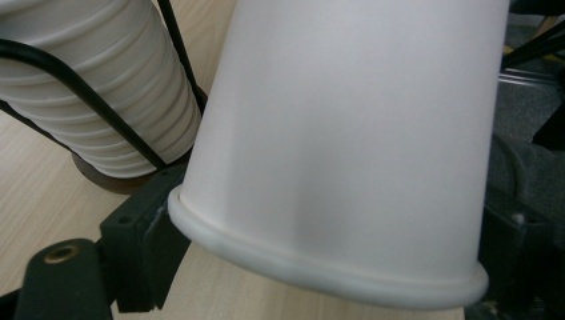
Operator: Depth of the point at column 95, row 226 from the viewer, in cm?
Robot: 19.6
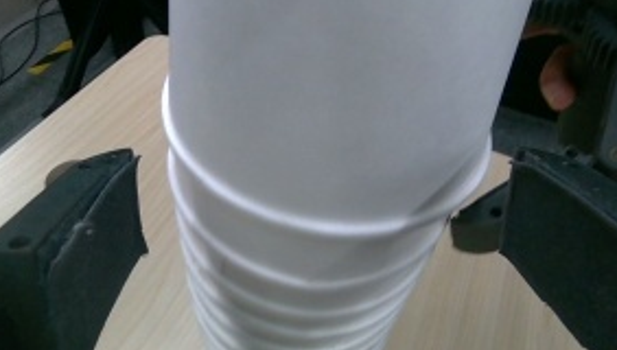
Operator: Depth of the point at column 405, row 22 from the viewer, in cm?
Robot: 8.2
